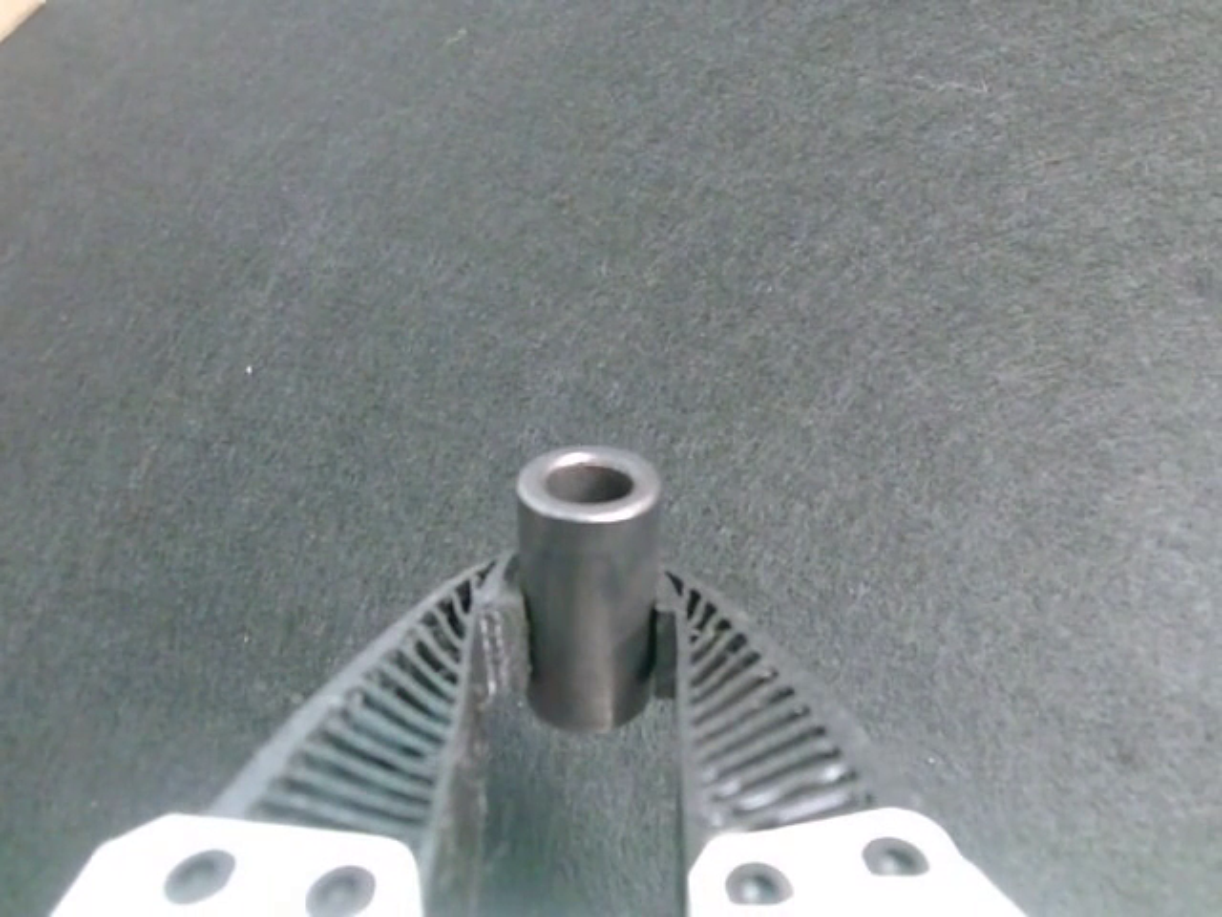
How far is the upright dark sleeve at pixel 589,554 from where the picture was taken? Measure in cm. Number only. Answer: 11.2
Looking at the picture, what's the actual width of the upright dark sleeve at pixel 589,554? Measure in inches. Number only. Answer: 0.7
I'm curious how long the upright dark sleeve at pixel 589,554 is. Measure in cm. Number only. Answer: 4.2
